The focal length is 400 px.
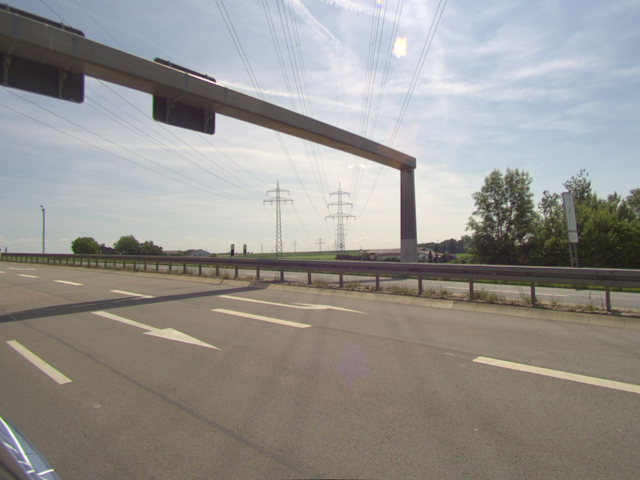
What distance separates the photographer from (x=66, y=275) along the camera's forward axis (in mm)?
21536

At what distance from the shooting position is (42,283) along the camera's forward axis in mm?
16691

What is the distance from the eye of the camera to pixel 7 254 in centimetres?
3934

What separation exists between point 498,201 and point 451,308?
99.5ft

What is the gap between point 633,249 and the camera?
29214mm

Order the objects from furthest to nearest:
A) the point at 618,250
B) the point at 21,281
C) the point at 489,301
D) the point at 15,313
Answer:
the point at 618,250, the point at 21,281, the point at 15,313, the point at 489,301

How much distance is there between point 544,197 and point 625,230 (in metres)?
11.4

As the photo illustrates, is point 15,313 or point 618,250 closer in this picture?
point 15,313

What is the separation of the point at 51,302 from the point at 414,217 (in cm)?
1699

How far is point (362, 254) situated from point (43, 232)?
25996 millimetres

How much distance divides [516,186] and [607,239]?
899 centimetres

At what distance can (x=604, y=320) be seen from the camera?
21.9 feet

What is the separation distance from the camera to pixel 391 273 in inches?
403

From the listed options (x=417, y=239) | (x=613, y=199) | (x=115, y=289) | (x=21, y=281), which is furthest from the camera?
(x=613, y=199)

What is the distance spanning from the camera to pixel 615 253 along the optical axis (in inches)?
1167

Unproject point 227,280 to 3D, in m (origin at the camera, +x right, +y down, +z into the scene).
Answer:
(-3.38, 1.45, 14.71)

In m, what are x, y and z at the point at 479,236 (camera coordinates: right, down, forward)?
(14.74, -0.36, 36.56)

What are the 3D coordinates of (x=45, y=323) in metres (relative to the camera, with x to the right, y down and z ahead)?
(-5.31, 1.57, 7.86)

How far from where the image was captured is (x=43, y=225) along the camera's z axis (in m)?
32.0

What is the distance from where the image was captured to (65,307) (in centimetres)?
987

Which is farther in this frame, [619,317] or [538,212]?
[538,212]

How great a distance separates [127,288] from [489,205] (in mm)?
31603

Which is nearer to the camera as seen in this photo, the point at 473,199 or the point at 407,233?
the point at 407,233
